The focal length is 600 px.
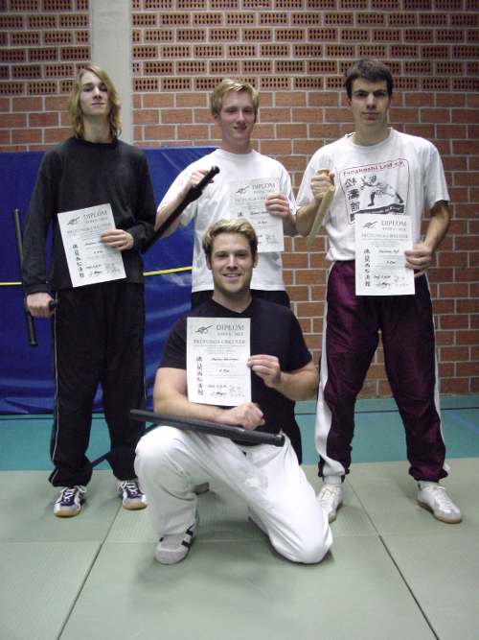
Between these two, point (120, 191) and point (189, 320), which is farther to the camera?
point (120, 191)

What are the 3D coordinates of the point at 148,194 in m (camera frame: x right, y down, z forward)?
(-0.44, -0.60, 2.84)

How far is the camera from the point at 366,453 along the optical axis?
360 centimetres

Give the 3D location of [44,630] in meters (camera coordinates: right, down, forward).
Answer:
(-0.59, 0.94, 1.81)

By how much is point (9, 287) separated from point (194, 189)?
2458 mm

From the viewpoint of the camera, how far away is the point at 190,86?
4.82 meters

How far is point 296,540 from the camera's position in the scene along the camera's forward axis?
216 centimetres

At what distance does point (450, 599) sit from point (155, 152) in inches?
138

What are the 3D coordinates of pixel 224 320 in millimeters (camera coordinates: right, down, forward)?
(-56, 0, 2264)

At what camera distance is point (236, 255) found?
225 cm

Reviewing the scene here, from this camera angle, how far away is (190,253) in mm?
4473

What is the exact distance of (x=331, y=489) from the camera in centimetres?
267

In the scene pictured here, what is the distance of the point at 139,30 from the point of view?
4.78m

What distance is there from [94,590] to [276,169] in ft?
6.25

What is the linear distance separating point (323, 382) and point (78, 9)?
382 centimetres

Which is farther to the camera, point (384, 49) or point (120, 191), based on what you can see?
point (384, 49)

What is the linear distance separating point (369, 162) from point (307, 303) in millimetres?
2373

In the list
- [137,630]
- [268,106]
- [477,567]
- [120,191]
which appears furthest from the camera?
[268,106]

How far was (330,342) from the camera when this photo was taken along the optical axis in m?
2.73

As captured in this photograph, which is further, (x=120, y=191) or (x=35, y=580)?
(x=120, y=191)

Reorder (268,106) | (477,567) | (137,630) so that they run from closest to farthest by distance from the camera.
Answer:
(137,630) → (477,567) → (268,106)

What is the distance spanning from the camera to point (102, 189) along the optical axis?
267 cm

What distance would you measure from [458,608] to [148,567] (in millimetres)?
1070
